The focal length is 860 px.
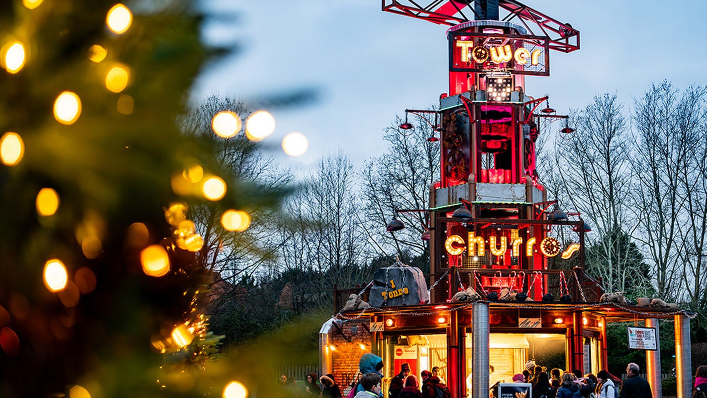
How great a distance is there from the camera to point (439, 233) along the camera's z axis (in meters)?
21.8

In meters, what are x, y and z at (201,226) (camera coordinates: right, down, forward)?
(-0.30, 0.05, 1.67)

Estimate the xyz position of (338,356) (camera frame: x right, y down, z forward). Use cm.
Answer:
(-42, 444, 2411)

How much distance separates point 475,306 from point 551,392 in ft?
7.06

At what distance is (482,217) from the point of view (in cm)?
2263

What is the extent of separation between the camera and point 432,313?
19.3 meters

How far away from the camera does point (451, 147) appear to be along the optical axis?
924 inches

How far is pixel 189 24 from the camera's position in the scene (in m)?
1.66

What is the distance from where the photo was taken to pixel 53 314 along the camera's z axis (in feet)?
4.63

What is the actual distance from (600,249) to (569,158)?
13.8 ft

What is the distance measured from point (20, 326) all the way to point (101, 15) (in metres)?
0.53

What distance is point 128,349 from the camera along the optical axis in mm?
1424

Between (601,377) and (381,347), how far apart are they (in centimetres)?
870

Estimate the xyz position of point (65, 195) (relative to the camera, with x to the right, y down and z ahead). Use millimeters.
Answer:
(-454, -5, 1365)

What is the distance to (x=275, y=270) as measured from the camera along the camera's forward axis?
1.60m

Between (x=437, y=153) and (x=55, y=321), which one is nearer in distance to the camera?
(x=55, y=321)

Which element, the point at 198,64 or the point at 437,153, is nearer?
the point at 198,64

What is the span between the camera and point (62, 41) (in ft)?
4.64

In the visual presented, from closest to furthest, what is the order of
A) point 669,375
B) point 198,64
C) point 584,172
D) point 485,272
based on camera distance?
point 198,64, point 485,272, point 669,375, point 584,172

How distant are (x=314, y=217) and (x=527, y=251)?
69.0 ft

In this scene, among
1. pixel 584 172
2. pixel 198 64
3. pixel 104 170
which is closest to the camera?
pixel 104 170

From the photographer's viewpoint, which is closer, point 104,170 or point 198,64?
point 104,170

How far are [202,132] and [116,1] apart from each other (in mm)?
269
